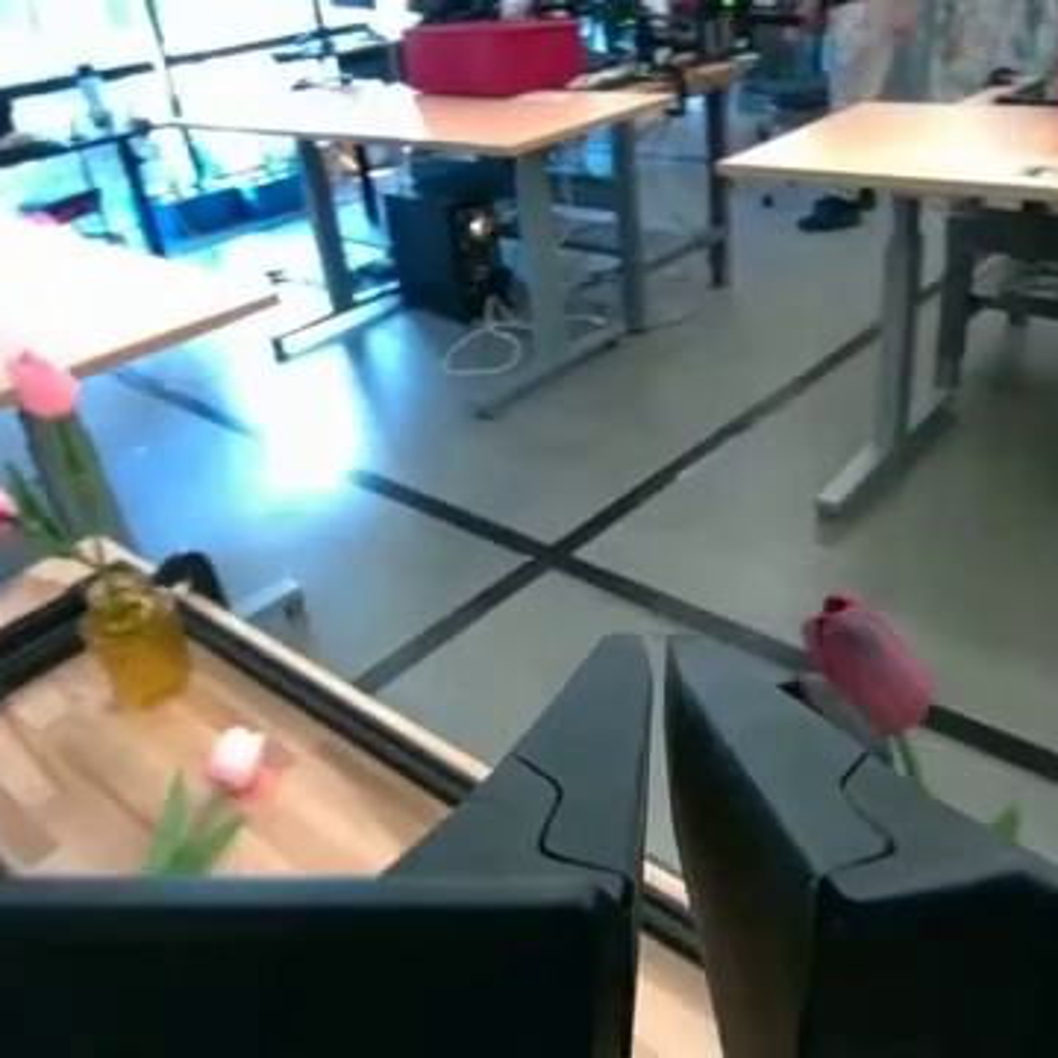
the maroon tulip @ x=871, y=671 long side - 1.8 inches.
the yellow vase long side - 4.6 inches.
